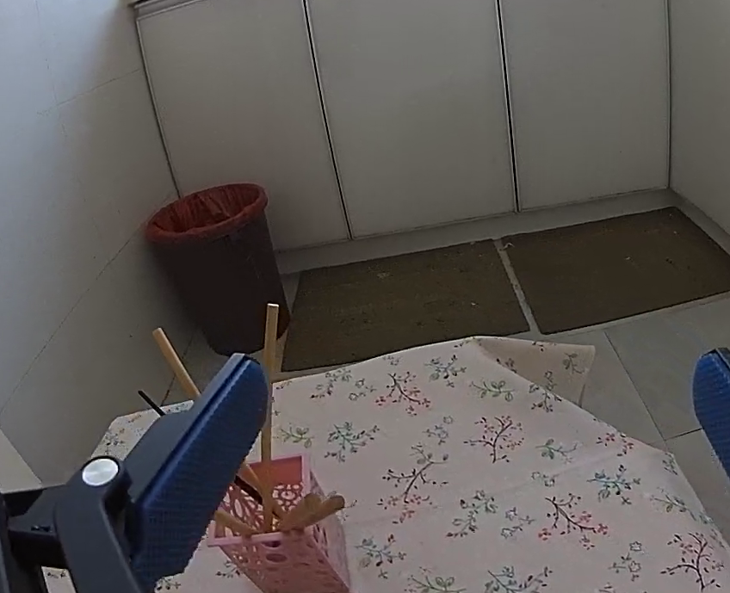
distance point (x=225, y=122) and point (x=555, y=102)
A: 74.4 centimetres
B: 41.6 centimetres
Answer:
A
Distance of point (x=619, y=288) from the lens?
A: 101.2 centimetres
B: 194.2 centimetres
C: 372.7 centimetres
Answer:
A
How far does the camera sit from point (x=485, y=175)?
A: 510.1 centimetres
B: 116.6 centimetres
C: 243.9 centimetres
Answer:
B
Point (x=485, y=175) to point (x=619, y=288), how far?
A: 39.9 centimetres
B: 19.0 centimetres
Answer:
A
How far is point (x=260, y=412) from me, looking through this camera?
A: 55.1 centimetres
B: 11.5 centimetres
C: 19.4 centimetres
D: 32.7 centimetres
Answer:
B
